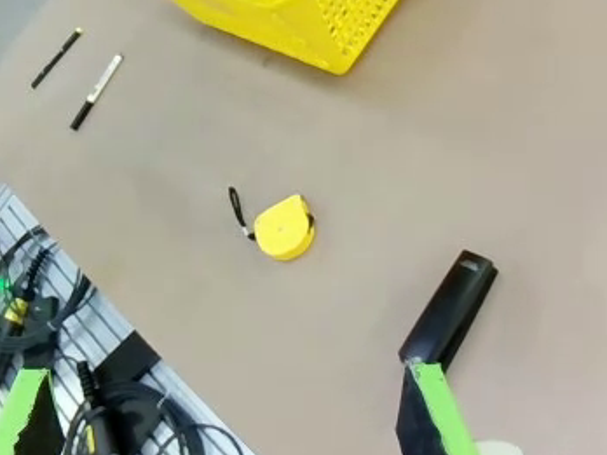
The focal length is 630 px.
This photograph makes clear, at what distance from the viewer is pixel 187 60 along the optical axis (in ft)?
2.775

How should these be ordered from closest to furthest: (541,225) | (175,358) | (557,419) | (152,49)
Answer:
(557,419) → (541,225) → (175,358) → (152,49)

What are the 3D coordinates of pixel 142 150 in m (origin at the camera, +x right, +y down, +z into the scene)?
(-0.212, -0.101, 0.815)

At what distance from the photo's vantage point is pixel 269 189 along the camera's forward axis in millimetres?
701

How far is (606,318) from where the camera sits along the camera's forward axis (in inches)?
19.66

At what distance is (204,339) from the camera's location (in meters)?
0.663

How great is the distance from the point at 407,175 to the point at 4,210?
0.831m

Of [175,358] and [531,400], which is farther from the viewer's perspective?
[175,358]

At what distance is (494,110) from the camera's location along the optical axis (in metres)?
0.617

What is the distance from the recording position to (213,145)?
2.495 feet

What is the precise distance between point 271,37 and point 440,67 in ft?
0.649

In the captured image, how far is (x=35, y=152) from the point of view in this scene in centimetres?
92.0

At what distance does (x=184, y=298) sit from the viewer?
2.273 feet

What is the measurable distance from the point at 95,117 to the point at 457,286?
601 millimetres

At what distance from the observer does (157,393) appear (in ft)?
2.674

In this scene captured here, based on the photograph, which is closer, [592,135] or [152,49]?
[592,135]

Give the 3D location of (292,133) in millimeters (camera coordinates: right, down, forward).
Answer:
(-12, -107, 717)

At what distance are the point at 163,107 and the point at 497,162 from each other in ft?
1.493

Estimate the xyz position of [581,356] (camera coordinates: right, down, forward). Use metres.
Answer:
(0.237, 0.111, 0.498)

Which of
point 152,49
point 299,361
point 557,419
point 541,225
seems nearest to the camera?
point 557,419

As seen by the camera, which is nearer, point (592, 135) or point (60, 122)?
point (592, 135)

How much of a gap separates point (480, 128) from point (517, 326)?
20.4cm

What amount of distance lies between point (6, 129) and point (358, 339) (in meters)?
0.730
